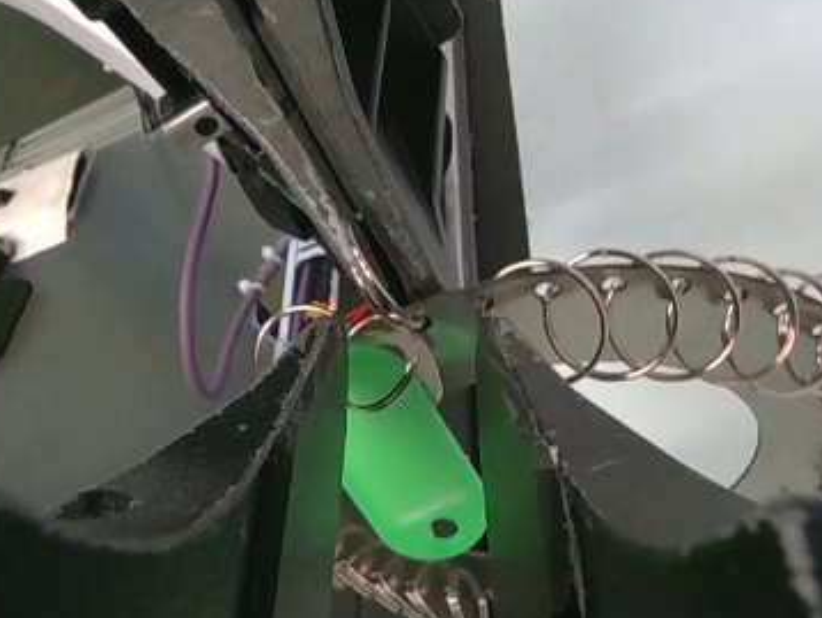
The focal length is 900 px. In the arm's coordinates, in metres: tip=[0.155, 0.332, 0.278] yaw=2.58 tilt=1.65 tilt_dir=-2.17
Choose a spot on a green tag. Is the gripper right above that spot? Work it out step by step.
Green tag: at (412, 479)
Going straight down, the gripper lands at: (457, 386)
Offset right in the image: about -0.015 m
Offset up in the image: about -0.010 m
Image right, in the arm's axes = (cos(yaw), sin(yaw)) = (cos(2.58), sin(2.58)) = (-0.846, 0.533)
Image up, in the arm's axes = (-sin(yaw), cos(yaw)) = (-0.533, -0.846)
Move = offset right * image right + offset up * image up = -0.015 * (-0.846, 0.533) + (-0.010) * (-0.533, -0.846) = (0.018, 0.000) m
New position = tip + move = (0.155, 0.332) + (0.018, 0.000) = (0.173, 0.332) m
Length of the move = sqrt(0.018^2 + 0.000^2) = 0.018 m
Lined up (within 0.02 m)? 0.018 < 0.02, so yes
